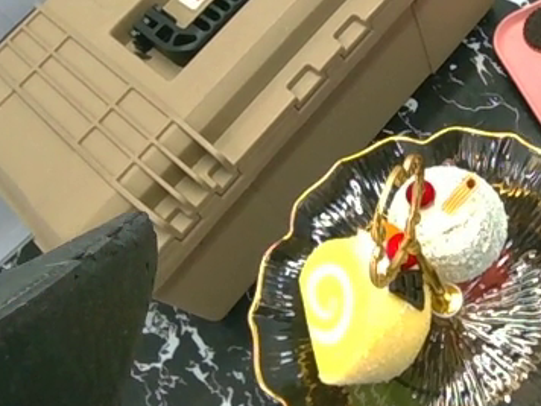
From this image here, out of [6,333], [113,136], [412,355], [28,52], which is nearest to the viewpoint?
[6,333]

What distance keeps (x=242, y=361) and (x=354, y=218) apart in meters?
0.304

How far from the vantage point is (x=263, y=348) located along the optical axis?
30.3 cm

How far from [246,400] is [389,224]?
1.137ft

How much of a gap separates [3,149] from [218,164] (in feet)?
0.503

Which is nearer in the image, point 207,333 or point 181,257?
point 181,257

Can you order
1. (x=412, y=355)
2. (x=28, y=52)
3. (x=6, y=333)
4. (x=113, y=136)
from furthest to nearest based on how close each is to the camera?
(x=28, y=52) > (x=113, y=136) > (x=412, y=355) > (x=6, y=333)

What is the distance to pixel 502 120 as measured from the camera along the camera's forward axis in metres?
0.573

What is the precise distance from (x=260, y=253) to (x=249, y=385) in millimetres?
110

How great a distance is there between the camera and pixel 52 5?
1.710 ft

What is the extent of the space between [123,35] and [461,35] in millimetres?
310

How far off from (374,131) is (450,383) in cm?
34.8

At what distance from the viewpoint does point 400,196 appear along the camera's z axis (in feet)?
0.892

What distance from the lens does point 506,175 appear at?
0.292 meters

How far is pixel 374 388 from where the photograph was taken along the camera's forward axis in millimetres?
287

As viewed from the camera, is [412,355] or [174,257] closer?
[412,355]

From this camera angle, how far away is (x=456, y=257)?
27.2 centimetres

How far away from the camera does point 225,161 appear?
0.432m

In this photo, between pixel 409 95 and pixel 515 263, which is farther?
pixel 409 95

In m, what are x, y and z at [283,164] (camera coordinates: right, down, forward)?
(0.011, -0.030, 0.516)

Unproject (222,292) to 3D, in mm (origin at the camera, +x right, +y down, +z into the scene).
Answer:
(-37, 73, 562)

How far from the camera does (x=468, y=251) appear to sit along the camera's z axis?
0.894 feet

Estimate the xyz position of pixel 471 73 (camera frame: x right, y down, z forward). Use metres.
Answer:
(0.193, -0.123, 0.603)
